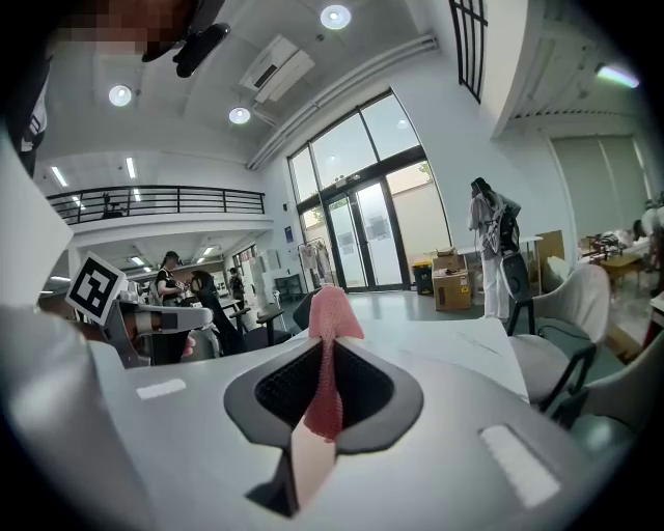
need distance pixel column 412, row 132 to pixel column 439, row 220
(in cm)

~178.9 cm

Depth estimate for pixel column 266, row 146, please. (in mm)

~3779 mm

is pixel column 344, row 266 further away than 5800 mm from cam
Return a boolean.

False

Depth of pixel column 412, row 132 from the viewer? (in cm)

~230.8 cm

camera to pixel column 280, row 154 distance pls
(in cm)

~412.1 cm

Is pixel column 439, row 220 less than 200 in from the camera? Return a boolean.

True

